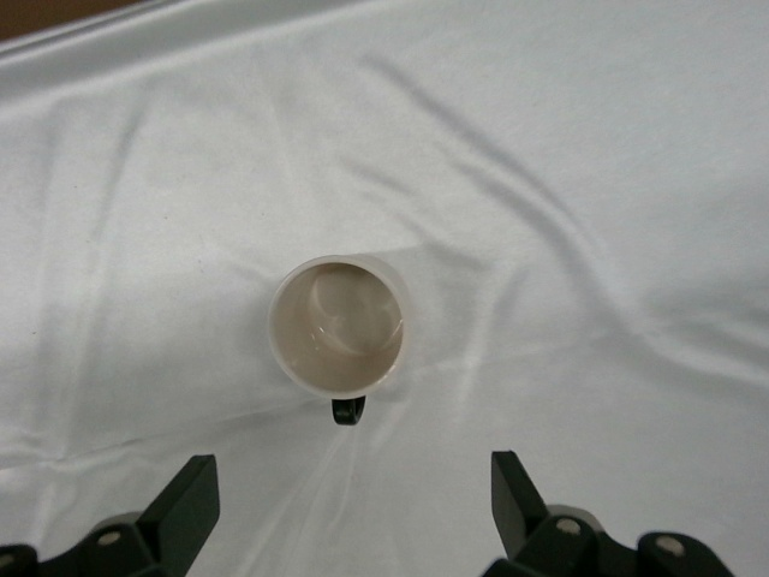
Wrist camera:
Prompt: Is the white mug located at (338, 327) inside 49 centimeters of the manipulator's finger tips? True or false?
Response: True

